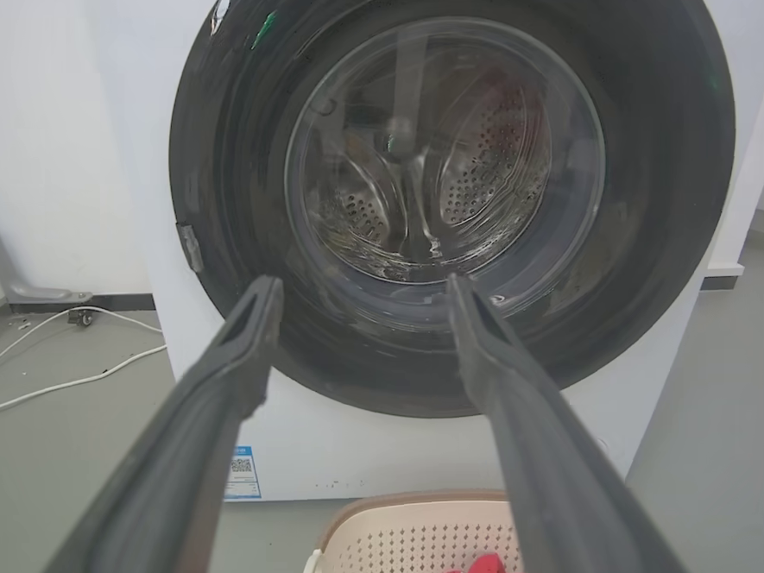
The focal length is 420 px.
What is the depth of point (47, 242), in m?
1.055
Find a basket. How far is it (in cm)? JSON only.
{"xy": [411, 536], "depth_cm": 50.4}
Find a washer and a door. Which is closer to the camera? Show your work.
Washer: at (342, 455), depth ≈ 57.1 cm
Door: at (653, 179), depth ≈ 37.6 cm
Depths: 37.6 < 57.1
Closer: door
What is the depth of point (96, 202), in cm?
101.1
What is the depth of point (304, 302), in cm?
44.3
